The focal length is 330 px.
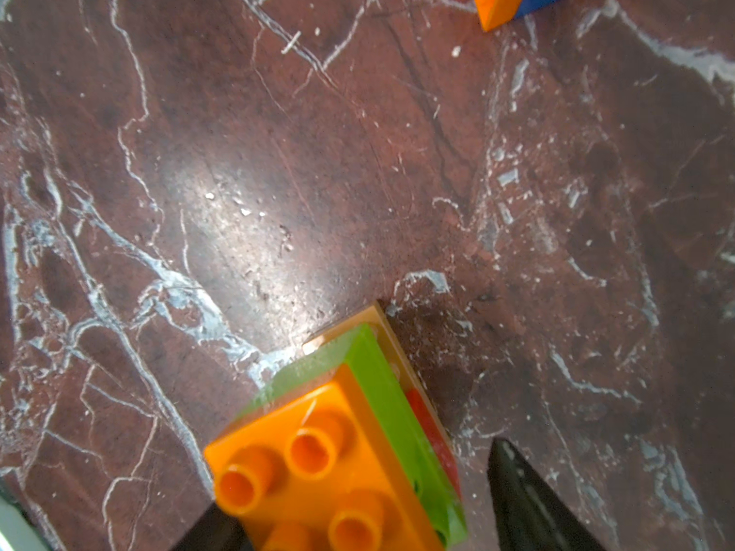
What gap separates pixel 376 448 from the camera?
0.06 metres

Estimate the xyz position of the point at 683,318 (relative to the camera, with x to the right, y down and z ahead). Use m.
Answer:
(0.114, 0.014, 0.112)

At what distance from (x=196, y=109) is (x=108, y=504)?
0.17 metres

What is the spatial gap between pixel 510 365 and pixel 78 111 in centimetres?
19.2

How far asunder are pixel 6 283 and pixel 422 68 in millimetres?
192

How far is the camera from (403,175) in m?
0.12

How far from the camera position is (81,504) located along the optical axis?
0.528 ft

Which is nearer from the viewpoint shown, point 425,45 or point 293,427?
point 293,427

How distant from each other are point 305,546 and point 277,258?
3.51 inches

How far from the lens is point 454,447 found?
5.16 inches

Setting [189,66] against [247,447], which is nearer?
[247,447]

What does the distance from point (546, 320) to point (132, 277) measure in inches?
6.50

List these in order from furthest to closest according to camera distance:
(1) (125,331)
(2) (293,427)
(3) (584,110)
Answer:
(1) (125,331) > (3) (584,110) > (2) (293,427)

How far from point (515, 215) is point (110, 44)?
0.535ft

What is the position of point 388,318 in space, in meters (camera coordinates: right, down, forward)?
(0.009, 0.015, 0.127)

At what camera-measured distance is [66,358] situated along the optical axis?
0.493ft

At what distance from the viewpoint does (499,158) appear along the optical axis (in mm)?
113

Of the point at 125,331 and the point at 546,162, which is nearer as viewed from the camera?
the point at 546,162

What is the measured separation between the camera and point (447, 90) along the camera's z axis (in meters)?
0.11

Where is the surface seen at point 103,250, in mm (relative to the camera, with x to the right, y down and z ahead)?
(-108, -10, 140)

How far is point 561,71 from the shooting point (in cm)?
10.6

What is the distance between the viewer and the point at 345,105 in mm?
118

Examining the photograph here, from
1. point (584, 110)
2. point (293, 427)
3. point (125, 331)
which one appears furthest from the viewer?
point (125, 331)
